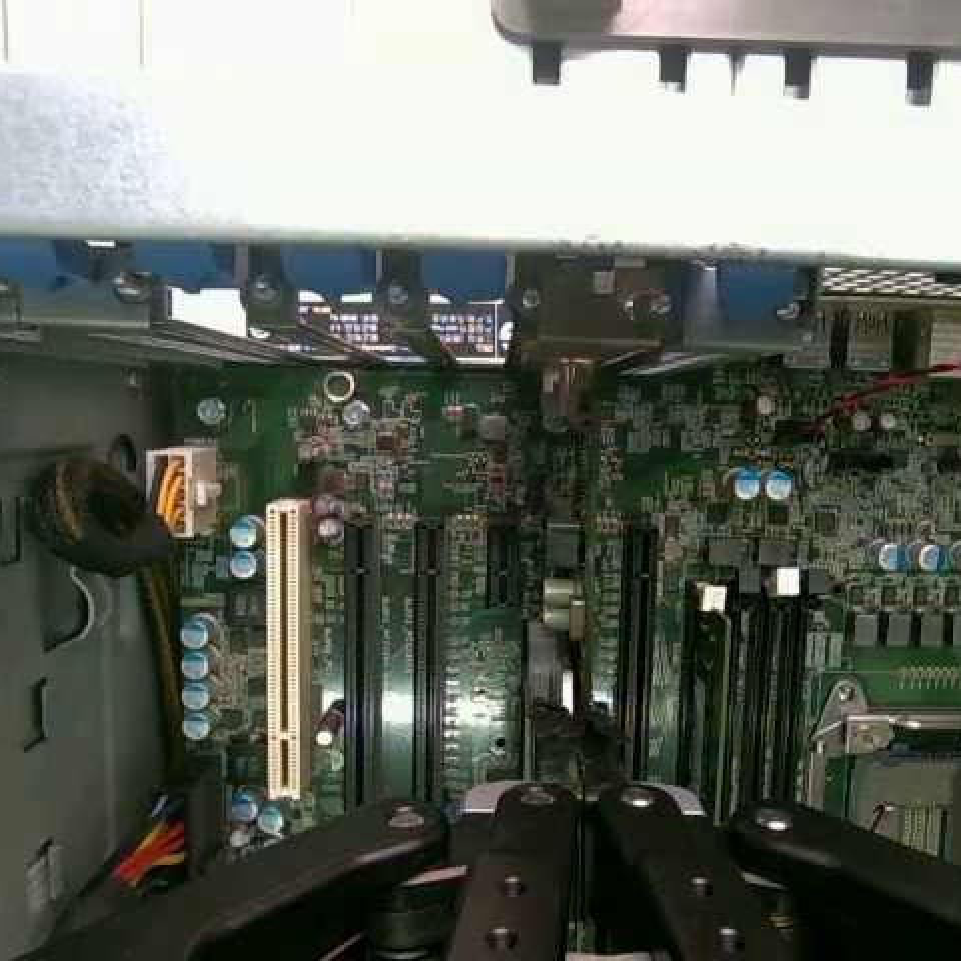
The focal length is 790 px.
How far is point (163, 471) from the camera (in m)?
0.204
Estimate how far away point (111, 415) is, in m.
0.203
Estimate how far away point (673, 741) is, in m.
0.241
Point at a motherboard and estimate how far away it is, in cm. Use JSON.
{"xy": [867, 609], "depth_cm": 24.3}
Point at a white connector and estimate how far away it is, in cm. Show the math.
Pixel: (289, 539)
Opposite edges: (290, 499), (290, 797)
Apparent span = 797 - 499 = 298 px
Actual span ≈ 8.6 cm
Depth = focal length × actual span / apparent span = 790 × 8.6 / 298 = 22.8 cm
